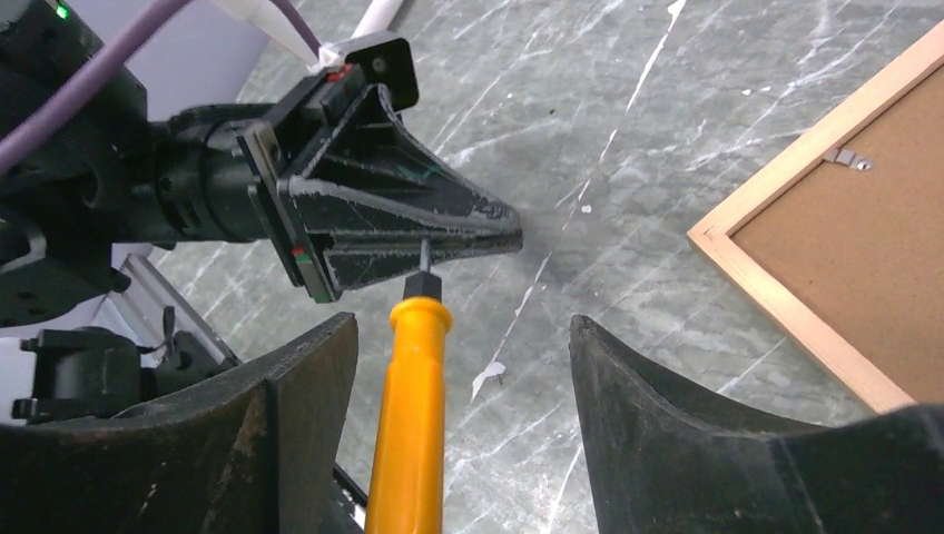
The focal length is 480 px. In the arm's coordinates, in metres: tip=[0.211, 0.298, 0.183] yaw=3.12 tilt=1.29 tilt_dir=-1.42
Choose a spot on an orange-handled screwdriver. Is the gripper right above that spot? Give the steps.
Orange-handled screwdriver: pixel (413, 411)
Where the gripper would land: (462, 325)
Error right in the image ≈ 0.006 m, after correcting for the viewing angle (in raw pixels, the point is left of the landing spot)
Error up in the image ≈ -0.027 m
Image right, in the arm's axes = (cos(yaw), sin(yaw)) = (cos(3.12), sin(3.12)) = (-1.000, 0.022)
Image up, in the arm's axes = (-sin(yaw), cos(yaw)) = (-0.022, -1.000)
Move = error right * image right + error up * image up = 0.006 * (-1.000, 0.022) + (-0.027) * (-0.022, -1.000) = (-0.005, 0.027) m
Target = tip + move = (0.211, 0.298) + (-0.005, 0.027) = (0.206, 0.325) m
Length of the move = sqrt((-0.005)^2 + 0.027^2) = 0.027 m
Lined up (within 0.02 m)? 0.027 >= 0.02, so no
